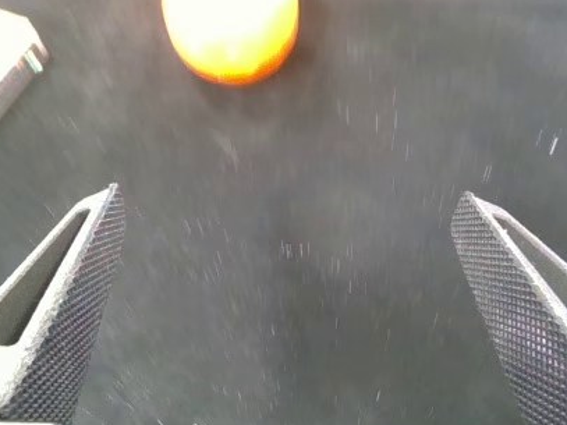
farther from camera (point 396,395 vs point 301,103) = point 301,103
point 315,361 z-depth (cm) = 19
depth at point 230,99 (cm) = 25
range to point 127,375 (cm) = 18
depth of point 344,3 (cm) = 30
